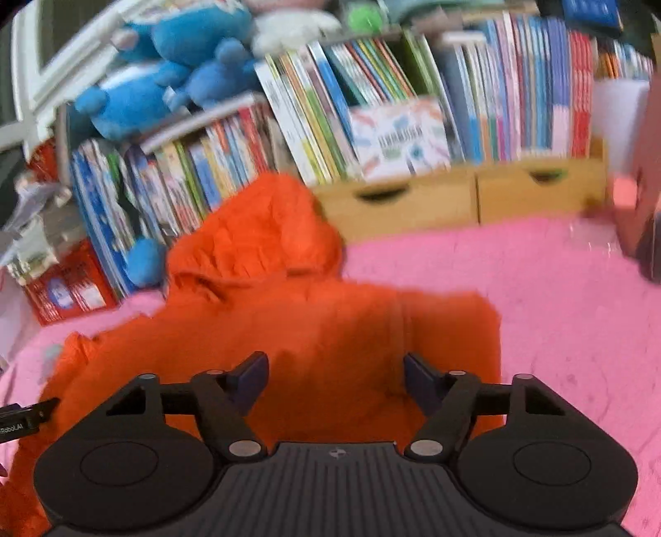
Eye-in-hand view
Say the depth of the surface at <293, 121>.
39.6cm
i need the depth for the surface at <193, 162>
41.4cm
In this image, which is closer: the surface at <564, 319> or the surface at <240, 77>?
The surface at <564, 319>
